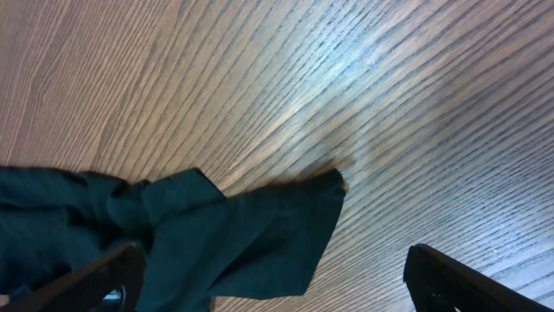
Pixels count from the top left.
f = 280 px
The dark fabric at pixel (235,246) sits 0.14 m from the gripper's fingertips.
